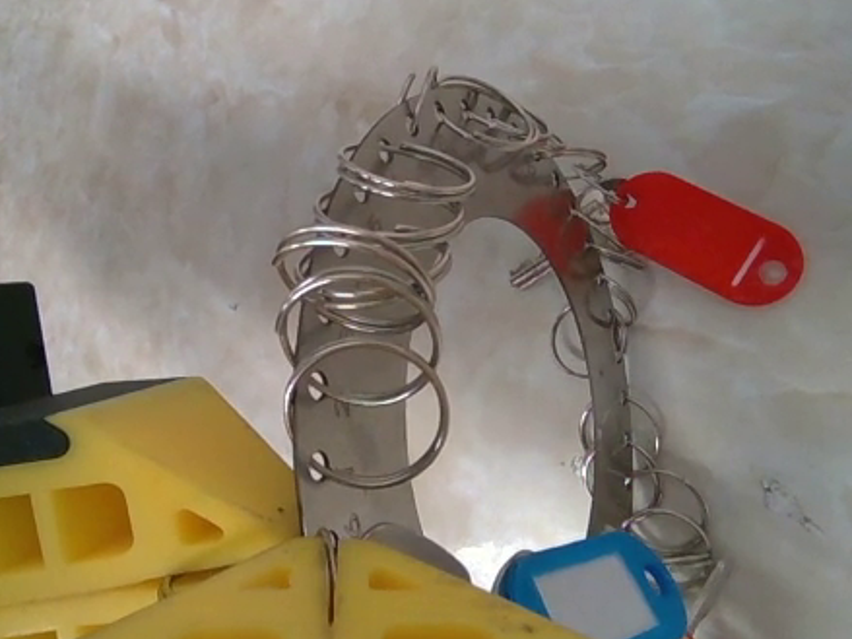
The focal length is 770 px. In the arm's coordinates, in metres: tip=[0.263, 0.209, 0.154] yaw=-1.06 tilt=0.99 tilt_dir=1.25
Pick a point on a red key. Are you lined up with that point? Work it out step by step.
Red key: pixel (742, 255)
Spot straight below the gripper: (598, 537)
Gap right in the picture ≈ 0.010 m
Gap up in the picture ≈ 0.064 m
Picture right, in the arm's axes = (cos(yaw), sin(yaw)) = (cos(-1.06), sin(-1.06)) = (0.489, -0.872)
Picture up, in the arm's axes = (-sin(yaw), cos(yaw)) = (0.872, 0.489)
Move = gap right × picture right + gap up × picture up = 0.010 × (0.489, -0.872) + 0.064 × (0.872, 0.489) = (0.061, 0.023) m
Goal = tip + move = (0.263, 0.209) + (0.061, 0.023) = (0.324, 0.232) m
Distance to move = √(0.061² + 0.023²) = 0.065 m
Lined up (within 0.02 m)? 0.065 ≥ 0.02, so no
